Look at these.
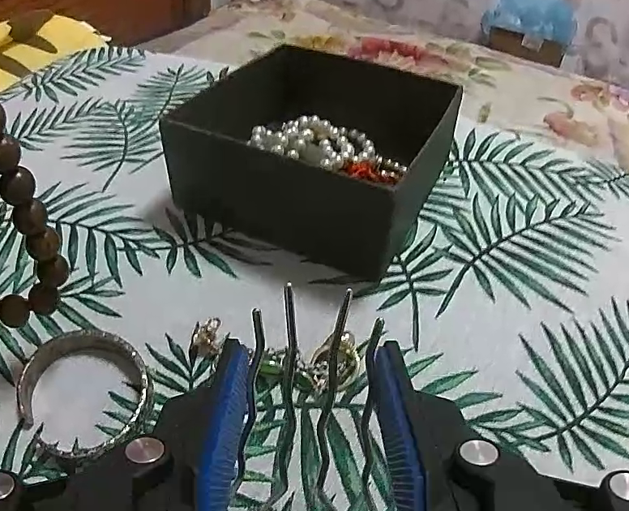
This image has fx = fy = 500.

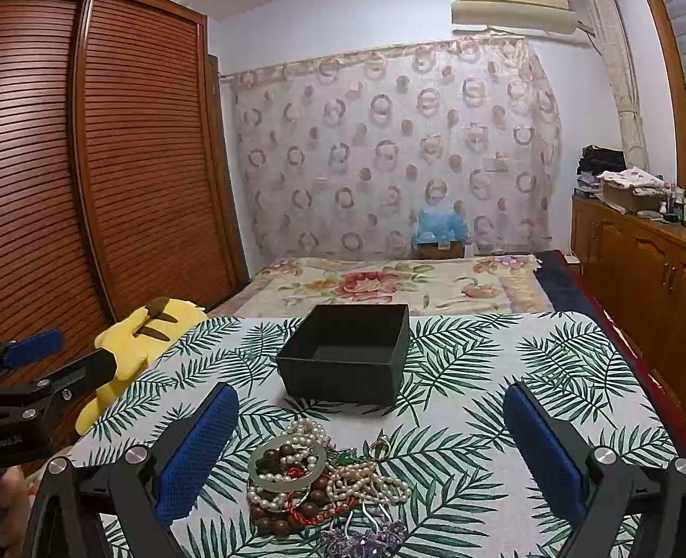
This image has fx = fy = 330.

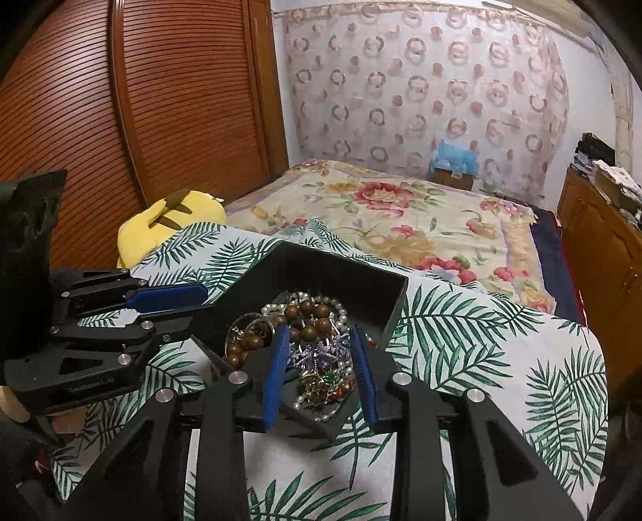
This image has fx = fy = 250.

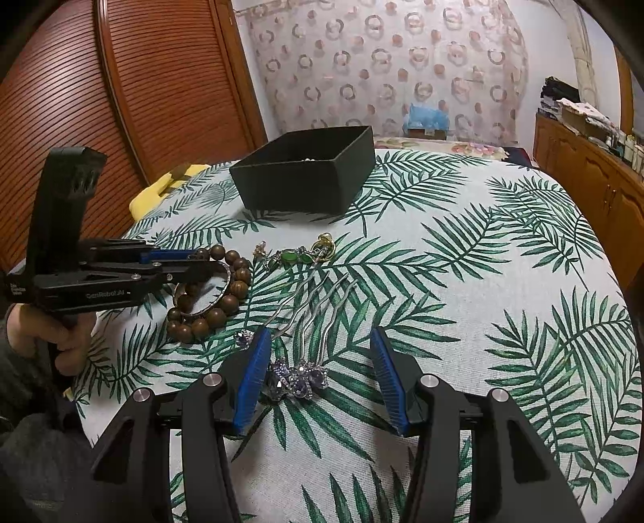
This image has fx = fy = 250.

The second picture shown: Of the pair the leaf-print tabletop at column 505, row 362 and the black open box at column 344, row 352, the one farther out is the black open box.
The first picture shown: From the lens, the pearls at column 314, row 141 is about 314 millimetres away.
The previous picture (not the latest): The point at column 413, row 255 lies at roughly 721 millimetres from the camera.
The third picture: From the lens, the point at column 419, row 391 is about 70 millimetres away.
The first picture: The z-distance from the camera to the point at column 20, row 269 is 235 millimetres.
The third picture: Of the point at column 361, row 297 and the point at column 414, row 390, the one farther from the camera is the point at column 361, row 297.
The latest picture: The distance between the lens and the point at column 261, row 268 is 200 millimetres.
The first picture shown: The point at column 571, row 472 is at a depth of 168 millimetres.
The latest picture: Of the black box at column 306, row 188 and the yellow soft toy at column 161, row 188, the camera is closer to the black box.
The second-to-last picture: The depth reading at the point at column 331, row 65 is 1482 millimetres.
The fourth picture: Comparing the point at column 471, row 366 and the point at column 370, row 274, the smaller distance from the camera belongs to the point at column 471, row 366.
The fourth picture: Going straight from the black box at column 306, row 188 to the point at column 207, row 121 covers 1153 millimetres.
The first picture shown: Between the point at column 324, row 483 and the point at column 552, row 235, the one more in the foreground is the point at column 324, row 483.
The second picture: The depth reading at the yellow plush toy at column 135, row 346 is 655 millimetres.
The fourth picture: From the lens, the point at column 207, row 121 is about 978 millimetres away.
